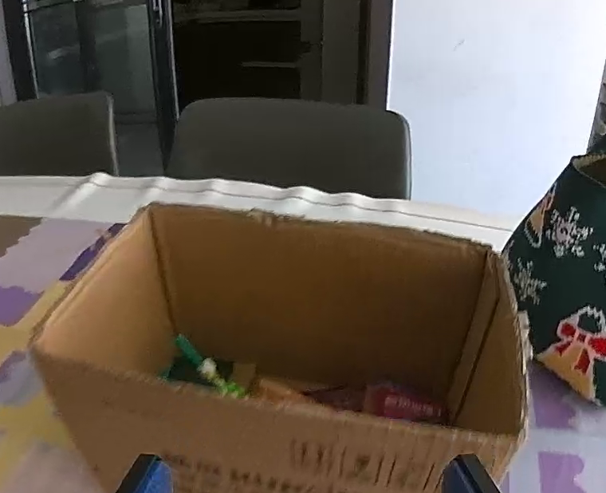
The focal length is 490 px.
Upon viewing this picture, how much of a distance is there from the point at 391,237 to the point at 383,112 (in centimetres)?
45.5

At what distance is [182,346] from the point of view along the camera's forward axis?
1.188ft

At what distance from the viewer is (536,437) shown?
330mm

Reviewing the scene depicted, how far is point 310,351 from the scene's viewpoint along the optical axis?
35.8 cm

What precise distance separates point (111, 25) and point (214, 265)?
160.1cm

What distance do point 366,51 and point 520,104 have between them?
452 millimetres

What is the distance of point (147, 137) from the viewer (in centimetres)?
176.6

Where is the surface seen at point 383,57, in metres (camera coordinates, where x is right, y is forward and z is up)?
(0.218, 1.277, 0.529)

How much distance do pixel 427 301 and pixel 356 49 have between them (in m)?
1.331

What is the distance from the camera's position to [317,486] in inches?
8.06

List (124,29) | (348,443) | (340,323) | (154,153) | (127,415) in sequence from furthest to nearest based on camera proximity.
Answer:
(154,153)
(124,29)
(340,323)
(127,415)
(348,443)

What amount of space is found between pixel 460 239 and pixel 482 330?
0.186 ft

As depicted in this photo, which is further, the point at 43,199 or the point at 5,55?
the point at 5,55

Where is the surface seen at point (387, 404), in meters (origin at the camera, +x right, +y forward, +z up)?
(0.059, 0.324, -0.108)

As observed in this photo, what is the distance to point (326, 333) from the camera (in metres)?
0.344

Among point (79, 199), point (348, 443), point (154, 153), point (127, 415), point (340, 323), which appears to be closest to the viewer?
point (348, 443)

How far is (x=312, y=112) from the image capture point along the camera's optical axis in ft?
2.358

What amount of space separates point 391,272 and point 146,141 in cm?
166.1

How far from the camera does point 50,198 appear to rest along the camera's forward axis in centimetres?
71.9

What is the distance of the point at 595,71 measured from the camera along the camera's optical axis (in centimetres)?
113.2

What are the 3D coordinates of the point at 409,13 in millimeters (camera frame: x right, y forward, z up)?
(278, 1200, 635)

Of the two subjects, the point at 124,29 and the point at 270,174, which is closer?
the point at 270,174
